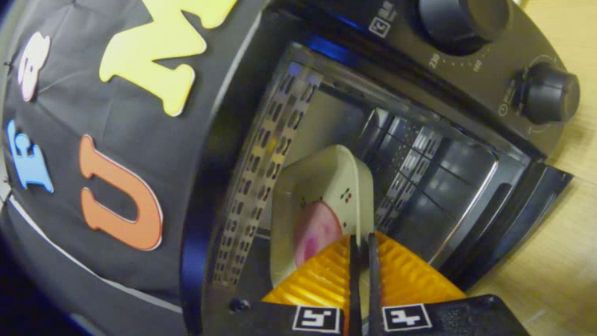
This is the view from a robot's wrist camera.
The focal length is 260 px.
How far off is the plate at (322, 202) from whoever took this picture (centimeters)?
around 19.0 centimeters
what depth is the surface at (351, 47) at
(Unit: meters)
around 0.076 meters
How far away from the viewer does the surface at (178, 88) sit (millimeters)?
around 450 millimeters
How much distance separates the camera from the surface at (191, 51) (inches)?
around 16.7 inches
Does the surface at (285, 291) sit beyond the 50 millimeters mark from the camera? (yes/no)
yes
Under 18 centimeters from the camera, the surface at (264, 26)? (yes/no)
yes
